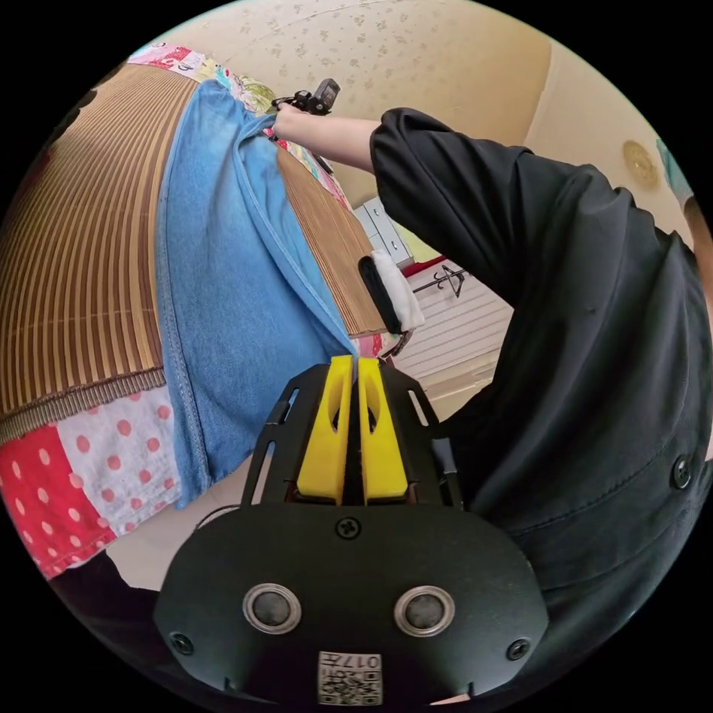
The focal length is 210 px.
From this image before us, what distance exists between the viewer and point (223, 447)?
5.12 inches

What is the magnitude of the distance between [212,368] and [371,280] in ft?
2.42

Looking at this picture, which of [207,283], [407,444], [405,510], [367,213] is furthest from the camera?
[367,213]

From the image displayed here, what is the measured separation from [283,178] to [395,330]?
641mm

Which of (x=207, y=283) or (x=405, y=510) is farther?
(x=207, y=283)

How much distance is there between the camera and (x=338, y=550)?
39mm

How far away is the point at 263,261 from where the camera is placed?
234mm

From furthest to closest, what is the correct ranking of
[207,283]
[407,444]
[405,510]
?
[207,283] → [407,444] → [405,510]

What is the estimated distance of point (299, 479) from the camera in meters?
0.06

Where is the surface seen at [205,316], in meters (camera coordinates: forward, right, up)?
(0.132, -0.111, 0.030)

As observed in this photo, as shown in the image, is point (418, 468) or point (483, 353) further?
point (483, 353)

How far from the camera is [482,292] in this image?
7.286 ft

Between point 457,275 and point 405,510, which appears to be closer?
point 405,510

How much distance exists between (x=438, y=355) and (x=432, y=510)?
2.78 meters

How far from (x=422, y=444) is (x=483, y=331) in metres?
2.75

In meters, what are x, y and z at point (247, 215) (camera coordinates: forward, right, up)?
(0.232, -0.150, 0.195)

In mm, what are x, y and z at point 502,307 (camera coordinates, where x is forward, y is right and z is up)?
(2178, 1765, 606)

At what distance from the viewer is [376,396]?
9.7cm

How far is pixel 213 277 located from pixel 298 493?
6.96 inches

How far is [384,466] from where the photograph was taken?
67 mm

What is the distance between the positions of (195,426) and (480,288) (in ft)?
9.07

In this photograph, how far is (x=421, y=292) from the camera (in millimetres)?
2433

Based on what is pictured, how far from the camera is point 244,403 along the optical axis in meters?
0.15
